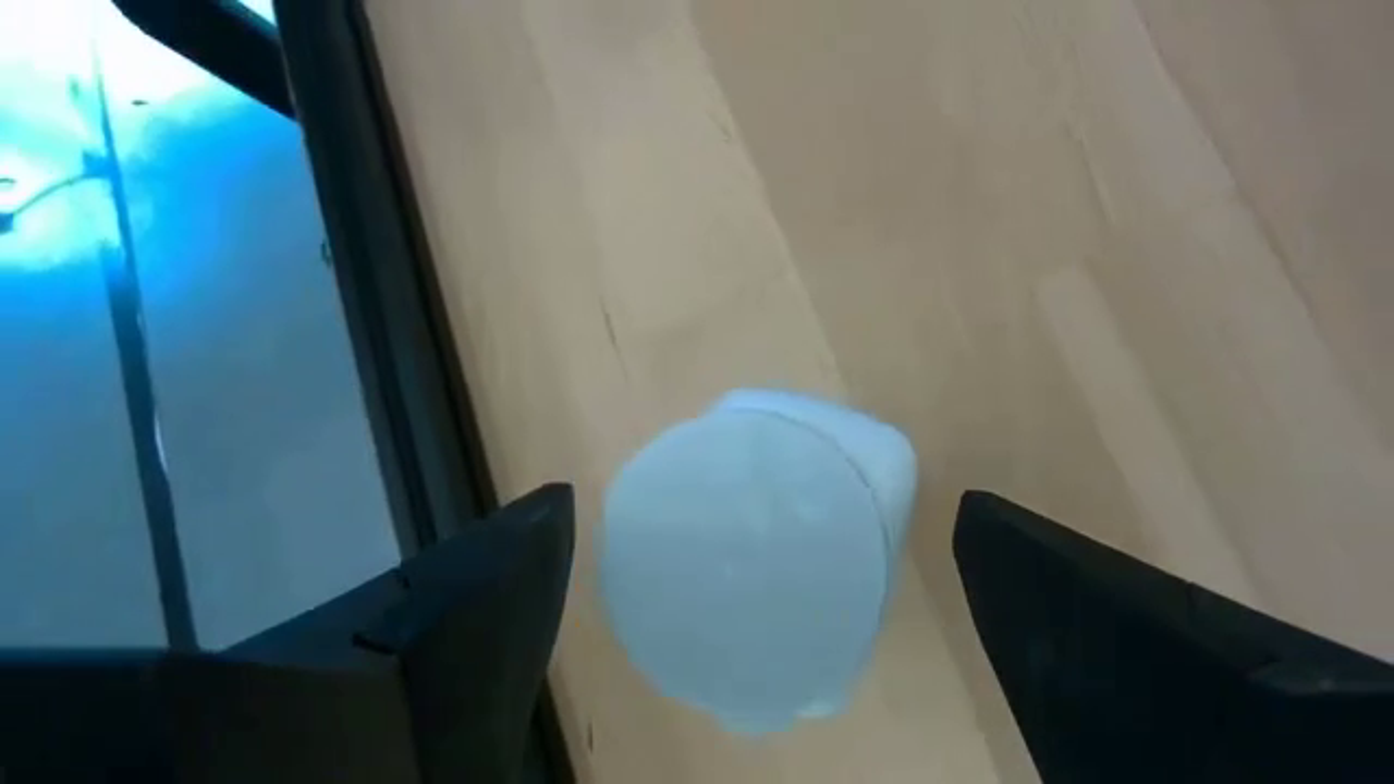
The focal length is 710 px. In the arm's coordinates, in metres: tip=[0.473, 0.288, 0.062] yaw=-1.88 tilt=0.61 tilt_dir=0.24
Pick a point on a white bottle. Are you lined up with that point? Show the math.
White bottle: pixel (732, 497)
Going straight down, the gripper lands at: (768, 522)
Error right in the image ~ 0.002 m
Error up in the image ~ 0.004 m
Image right, in the arm's axes = (cos(yaw), sin(yaw)) = (cos(-1.88), sin(-1.88)) = (-0.304, -0.953)
Image up, in the arm's axes = (-sin(yaw), cos(yaw)) = (0.953, -0.304)
Move = error right * image right + error up * image up = 0.002 * (-0.304, -0.953) + 0.004 * (0.953, -0.304) = (0.003, -0.003) m
Goal = tip + move = (0.473, 0.288) + (0.003, -0.003) = (0.476, 0.285) m
Distance to move = sqrt(0.003**2 + (-0.003)**2) = 0.004 m
Lined up (within 0.02 m)? 0.004 < 0.02, so yes
